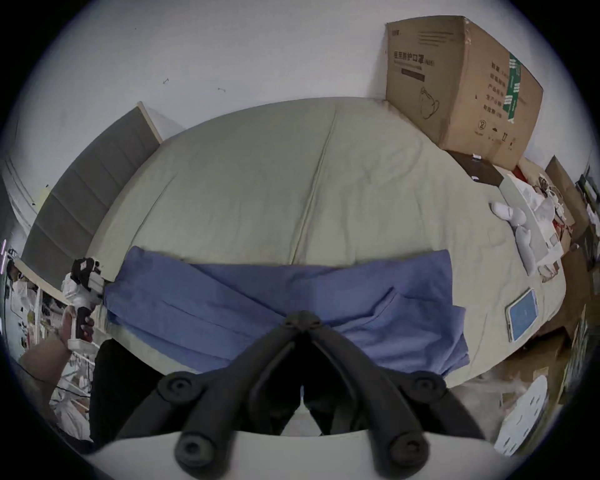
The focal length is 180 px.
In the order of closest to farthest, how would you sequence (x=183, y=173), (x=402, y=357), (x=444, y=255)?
1. (x=402, y=357)
2. (x=444, y=255)
3. (x=183, y=173)

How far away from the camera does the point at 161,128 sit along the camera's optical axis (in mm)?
830

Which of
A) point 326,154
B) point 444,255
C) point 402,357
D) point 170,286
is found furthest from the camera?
point 326,154

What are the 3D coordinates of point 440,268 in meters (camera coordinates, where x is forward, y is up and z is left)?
(0.218, -0.043, -0.219)

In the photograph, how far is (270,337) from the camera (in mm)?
77

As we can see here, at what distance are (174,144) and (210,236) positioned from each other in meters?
0.852

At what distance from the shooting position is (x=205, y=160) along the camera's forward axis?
510 millimetres

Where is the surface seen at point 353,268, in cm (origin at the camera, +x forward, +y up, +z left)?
(24.4, -4.0, -7.7)

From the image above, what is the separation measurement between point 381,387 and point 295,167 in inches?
16.63

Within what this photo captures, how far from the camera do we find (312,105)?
0.678m

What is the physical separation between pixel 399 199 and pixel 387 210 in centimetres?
4.6

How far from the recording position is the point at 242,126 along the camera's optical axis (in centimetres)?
63.2

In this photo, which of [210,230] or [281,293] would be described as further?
[210,230]

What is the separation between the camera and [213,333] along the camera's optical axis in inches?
8.71

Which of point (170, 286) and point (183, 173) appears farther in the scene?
point (183, 173)

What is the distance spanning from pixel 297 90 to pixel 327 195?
0.846 m

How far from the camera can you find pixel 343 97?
2.409 feet

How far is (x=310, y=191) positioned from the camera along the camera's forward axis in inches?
13.61

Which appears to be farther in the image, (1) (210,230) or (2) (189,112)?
(2) (189,112)

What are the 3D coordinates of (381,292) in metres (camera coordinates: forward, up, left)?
(0.221, -0.072, -0.112)

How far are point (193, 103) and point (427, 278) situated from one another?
1339 millimetres

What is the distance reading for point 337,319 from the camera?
0.213 m

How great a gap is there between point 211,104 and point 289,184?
0.956 meters
